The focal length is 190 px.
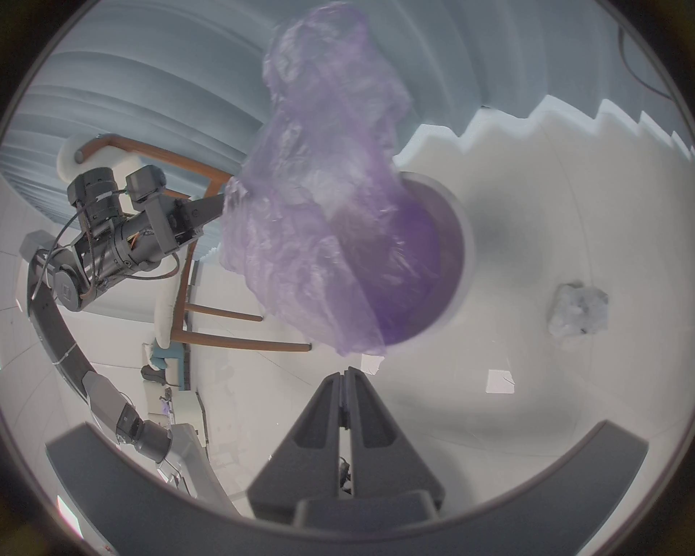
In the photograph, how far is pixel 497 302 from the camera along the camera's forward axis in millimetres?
288

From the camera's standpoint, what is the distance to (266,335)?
0.809 m

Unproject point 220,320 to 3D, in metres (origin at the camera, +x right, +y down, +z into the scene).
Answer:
(-0.968, 0.319, 1.260)

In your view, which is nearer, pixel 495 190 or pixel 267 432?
pixel 495 190

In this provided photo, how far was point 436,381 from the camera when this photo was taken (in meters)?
0.334

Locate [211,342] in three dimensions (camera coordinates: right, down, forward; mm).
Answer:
(-328, 155, 380)

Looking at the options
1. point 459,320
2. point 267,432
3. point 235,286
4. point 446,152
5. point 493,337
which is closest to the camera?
point 493,337

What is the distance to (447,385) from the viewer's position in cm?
31.7

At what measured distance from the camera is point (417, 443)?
1.047 feet

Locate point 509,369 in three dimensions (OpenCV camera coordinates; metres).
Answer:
(0.292, 0.161, 0.248)

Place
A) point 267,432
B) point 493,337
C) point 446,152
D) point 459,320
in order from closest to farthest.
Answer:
point 493,337, point 459,320, point 446,152, point 267,432

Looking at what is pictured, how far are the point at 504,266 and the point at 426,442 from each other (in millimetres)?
400

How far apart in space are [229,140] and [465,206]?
2.254 feet

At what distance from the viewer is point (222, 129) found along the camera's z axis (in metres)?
0.395

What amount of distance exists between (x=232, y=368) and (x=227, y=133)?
1239 millimetres

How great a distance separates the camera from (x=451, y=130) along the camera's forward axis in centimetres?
38.2

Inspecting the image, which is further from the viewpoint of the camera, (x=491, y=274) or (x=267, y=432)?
(x=267, y=432)

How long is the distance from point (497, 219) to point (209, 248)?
2.273 m

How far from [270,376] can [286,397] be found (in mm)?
140

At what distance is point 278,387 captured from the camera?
2.317 ft

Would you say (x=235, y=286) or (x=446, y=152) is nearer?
(x=446, y=152)

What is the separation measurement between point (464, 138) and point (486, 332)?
1.536 ft

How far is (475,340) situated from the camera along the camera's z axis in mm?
303
